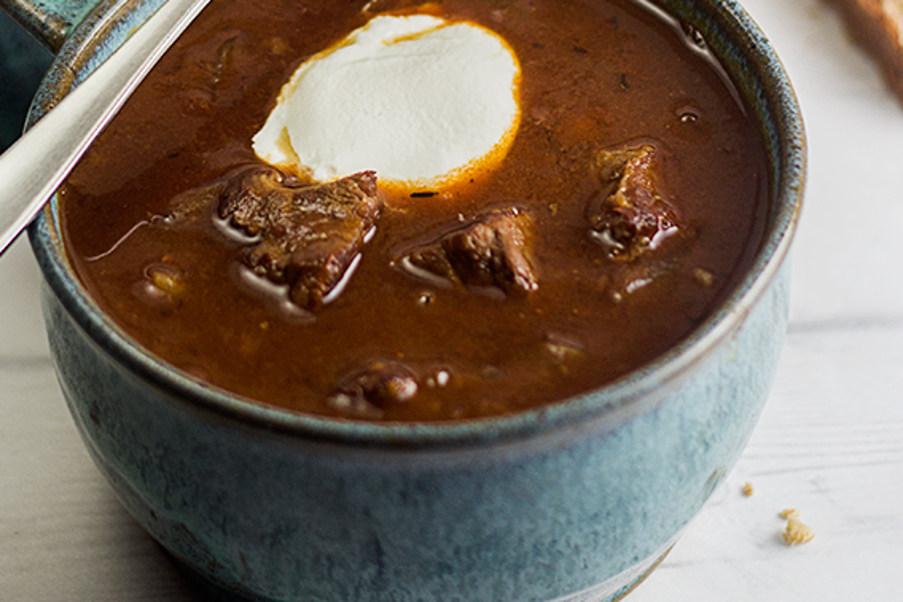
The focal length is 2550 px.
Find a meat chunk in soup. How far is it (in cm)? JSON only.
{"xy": [300, 226], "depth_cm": 39.1}
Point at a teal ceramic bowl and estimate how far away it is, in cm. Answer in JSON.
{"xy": [371, 481], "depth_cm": 35.9}
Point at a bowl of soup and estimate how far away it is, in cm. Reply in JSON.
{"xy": [398, 254], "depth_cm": 39.5}
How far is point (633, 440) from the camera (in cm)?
36.6
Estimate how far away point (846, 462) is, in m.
0.462
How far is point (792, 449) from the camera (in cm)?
46.5
